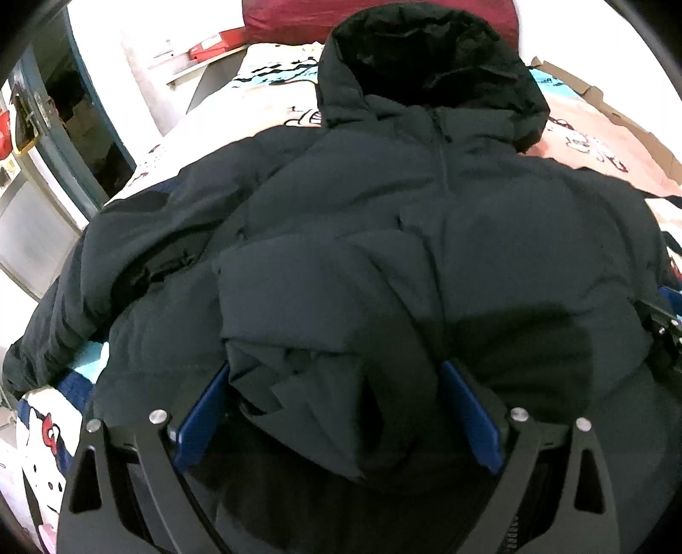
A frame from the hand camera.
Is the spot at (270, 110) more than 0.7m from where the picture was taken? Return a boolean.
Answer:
false
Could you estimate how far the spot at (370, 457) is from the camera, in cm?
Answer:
8.0cm
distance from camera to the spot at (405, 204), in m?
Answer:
0.171m
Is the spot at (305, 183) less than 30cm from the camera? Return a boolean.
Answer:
true
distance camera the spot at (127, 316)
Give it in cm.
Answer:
15.3cm
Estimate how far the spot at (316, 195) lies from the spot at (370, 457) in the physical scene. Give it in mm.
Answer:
174mm
